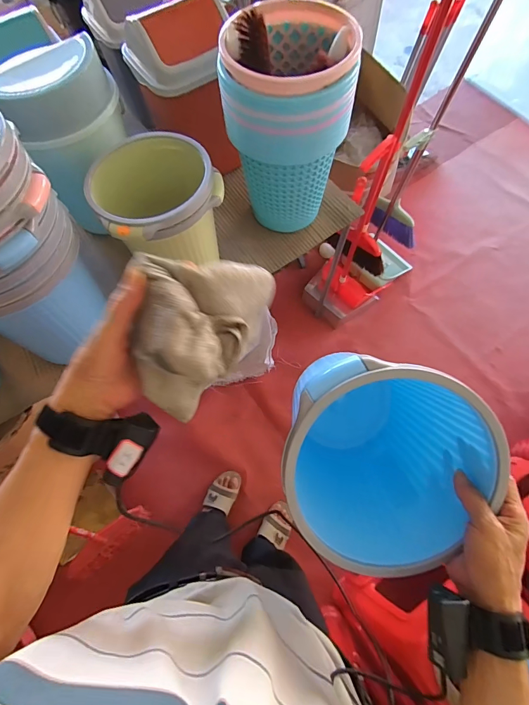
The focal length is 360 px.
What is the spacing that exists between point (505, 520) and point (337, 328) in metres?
1.205

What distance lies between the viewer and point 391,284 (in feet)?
5.213

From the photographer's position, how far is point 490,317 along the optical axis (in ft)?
5.040

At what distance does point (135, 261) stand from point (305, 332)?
51.30 inches

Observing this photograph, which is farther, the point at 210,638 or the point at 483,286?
the point at 483,286

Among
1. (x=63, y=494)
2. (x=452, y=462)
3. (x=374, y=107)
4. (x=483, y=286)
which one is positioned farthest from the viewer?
(x=483, y=286)

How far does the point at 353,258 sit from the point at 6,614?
1.356 metres

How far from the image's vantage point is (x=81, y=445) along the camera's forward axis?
33.0 cm

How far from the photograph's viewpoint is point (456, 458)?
0.456m

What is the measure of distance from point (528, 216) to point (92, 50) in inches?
74.64

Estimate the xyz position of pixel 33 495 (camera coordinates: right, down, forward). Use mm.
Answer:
(-206, 127, 323)

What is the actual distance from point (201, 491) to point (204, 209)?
3.719 ft

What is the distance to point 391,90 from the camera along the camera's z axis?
52.71 inches

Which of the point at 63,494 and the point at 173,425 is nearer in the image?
the point at 63,494

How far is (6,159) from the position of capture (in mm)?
471

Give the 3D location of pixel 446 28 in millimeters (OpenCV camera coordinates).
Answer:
(663, -1181, 1281)

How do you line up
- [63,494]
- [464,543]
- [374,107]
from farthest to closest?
[374,107] → [464,543] → [63,494]

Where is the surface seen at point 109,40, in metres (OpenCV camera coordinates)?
(-0.394, -0.794, 0.888)

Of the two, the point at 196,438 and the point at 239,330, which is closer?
the point at 239,330

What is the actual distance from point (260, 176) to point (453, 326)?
123.7cm

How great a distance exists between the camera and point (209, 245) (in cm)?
79.1

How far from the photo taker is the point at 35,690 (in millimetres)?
240

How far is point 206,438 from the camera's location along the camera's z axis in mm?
1473
